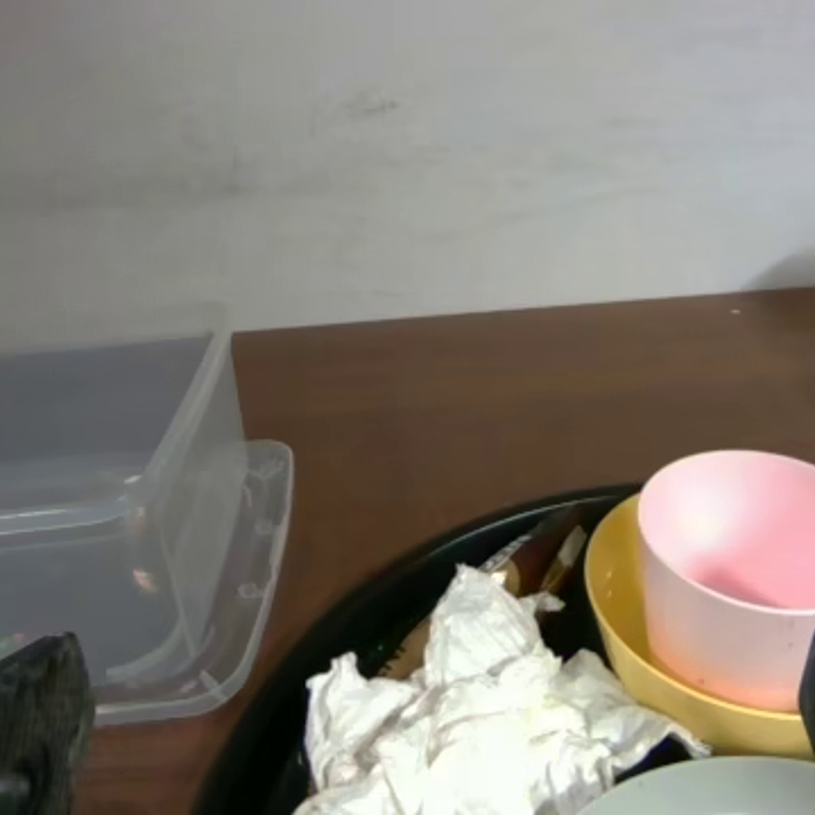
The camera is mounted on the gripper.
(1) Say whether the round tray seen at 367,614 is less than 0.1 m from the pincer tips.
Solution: No
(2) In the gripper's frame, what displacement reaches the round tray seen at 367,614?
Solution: 0.036 m left / 0.147 m down / 0.176 m forward
